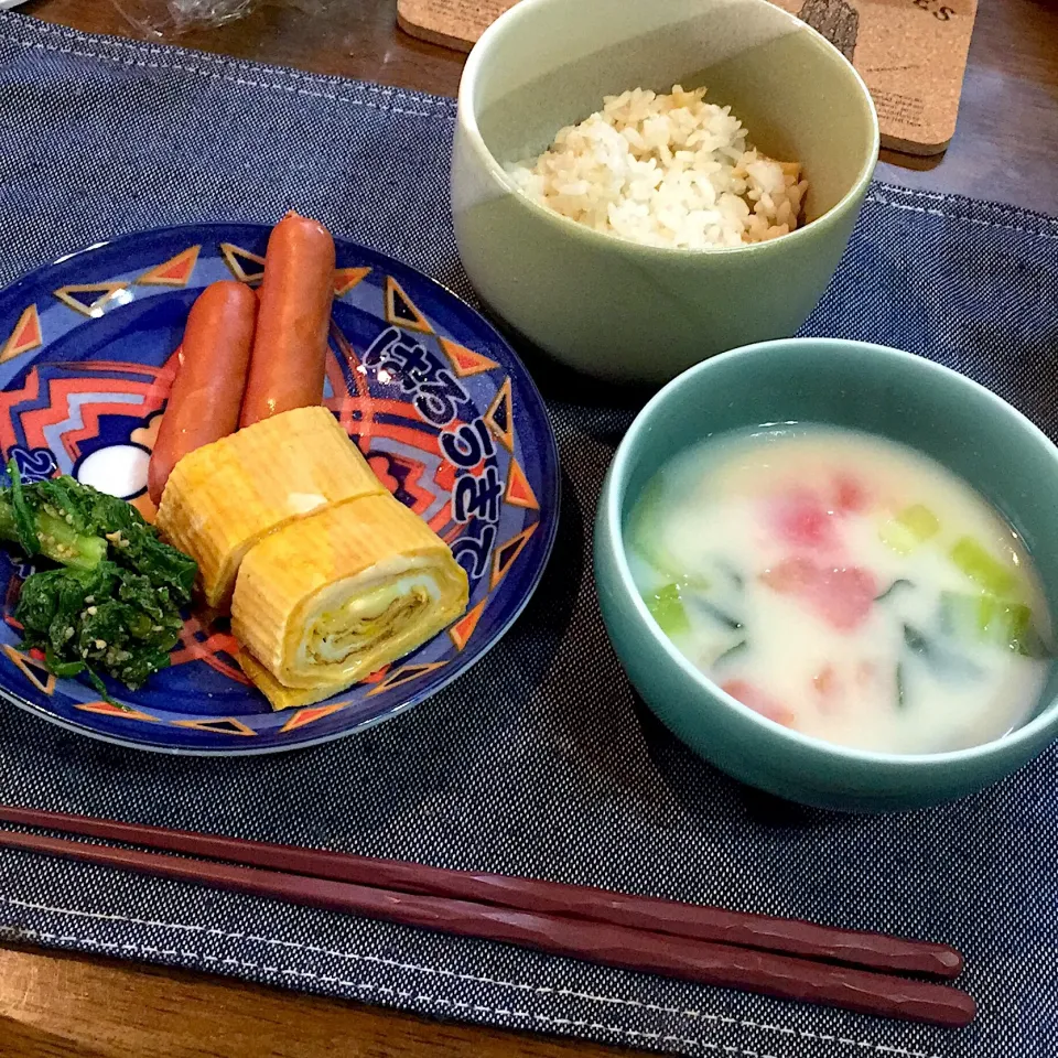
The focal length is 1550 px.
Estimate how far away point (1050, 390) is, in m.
0.463
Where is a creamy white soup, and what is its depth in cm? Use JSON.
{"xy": [842, 587], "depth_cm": 35.8}
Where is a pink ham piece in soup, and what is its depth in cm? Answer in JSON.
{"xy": [826, 589], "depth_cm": 35.7}
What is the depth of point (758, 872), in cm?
36.3
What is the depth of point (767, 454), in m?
0.380
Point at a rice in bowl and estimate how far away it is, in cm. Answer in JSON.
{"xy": [666, 175], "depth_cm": 43.2}
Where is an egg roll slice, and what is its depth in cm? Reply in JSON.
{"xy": [344, 594], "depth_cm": 37.1}
